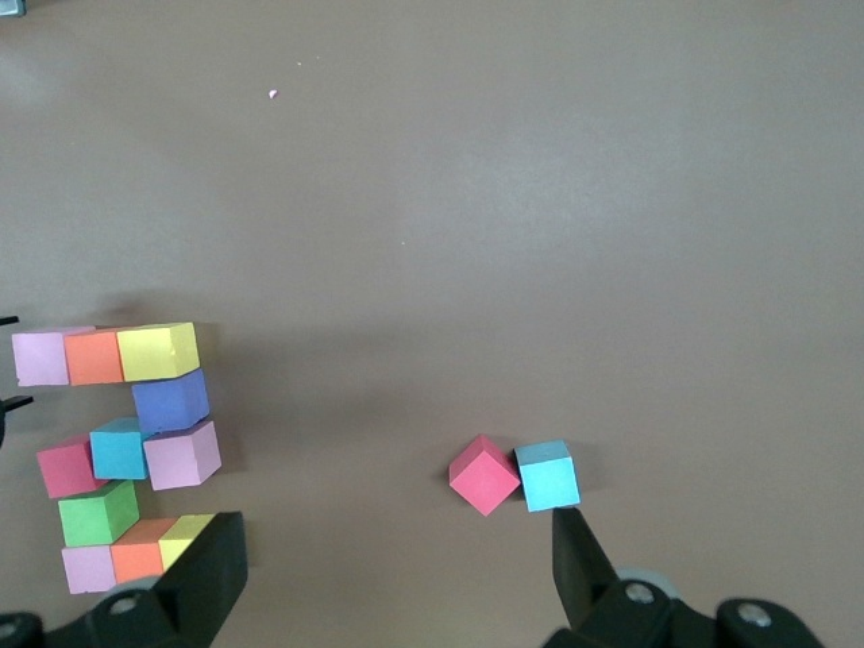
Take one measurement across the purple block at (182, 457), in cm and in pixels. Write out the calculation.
Real span ≈ 6.6 cm
Opposite edges: (178, 432), (188, 485)
Apparent span = √((188 - 178)² + (485 - 432)²) = 54 px
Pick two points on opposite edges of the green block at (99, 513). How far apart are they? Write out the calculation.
Real span ≈ 6.5 cm
Opposite edges: (95, 491), (105, 543)
Apparent span = √((105 - 95)² + (543 - 491)²) = 53 px
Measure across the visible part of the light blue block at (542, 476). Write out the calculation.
Real span ≈ 6.2 cm
Opposite edges: (523, 480), (576, 470)
Apparent span = √((576 - 523)² + (480 - 470)²) = 54 px
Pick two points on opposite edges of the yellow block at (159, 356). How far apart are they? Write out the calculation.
Real span ≈ 6.0 cm
Opposite edges: (155, 326), (162, 378)
Apparent span = √((162 - 155)² + (378 - 326)²) = 52 px
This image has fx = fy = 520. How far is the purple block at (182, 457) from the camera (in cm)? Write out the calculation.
Depth = focal length · real span / apparent span = 520 · 6.6 / 54 = 63.6 cm
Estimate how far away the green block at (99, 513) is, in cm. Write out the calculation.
Depth = focal length · real span / apparent span = 520 · 6.5 / 53 = 63.8 cm
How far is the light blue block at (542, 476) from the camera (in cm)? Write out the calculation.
Depth = focal length · real span / apparent span = 520 · 6.2 / 54 = 59.7 cm
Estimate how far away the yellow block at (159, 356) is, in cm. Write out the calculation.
Depth = focal length · real span / apparent span = 520 · 6.0 / 52 = 60.0 cm
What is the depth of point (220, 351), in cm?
65.3
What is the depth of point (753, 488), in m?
0.652
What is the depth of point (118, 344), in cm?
59.2
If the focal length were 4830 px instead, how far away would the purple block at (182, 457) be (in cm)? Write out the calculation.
Depth = focal length · real span / apparent span = 4830 · 6.6 / 54 = 590.3 cm
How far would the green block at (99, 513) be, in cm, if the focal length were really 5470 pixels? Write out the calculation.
Depth = focal length · real span / apparent span = 5470 · 6.5 / 53 = 670.8 cm
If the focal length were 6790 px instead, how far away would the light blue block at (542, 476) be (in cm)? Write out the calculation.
Depth = focal length · real span / apparent span = 6790 · 6.2 / 54 = 779.6 cm
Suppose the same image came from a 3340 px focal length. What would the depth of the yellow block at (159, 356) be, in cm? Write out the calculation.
Depth = focal length · real span / apparent span = 3340 · 6.0 / 52 = 385.4 cm
